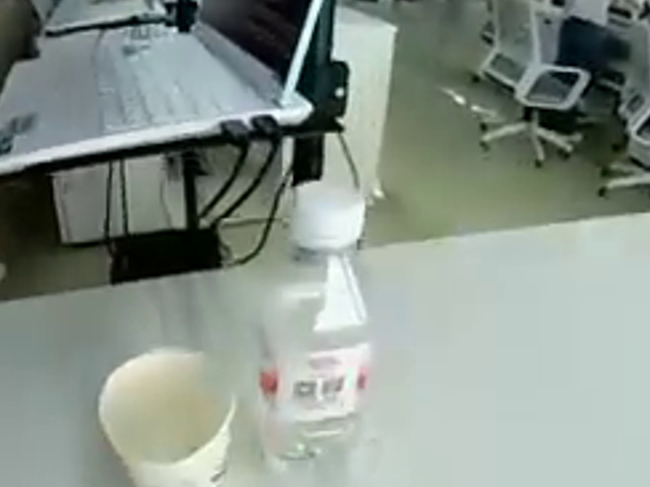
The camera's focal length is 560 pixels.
Prompt: The bottle wider than 12 centimetres?
A: No
B: Yes
Response: A: No

Prompt: If the robot picked up the paper cup, would it need to carry it left or right to reach the bottle?
A: right
B: left
Response: A: right

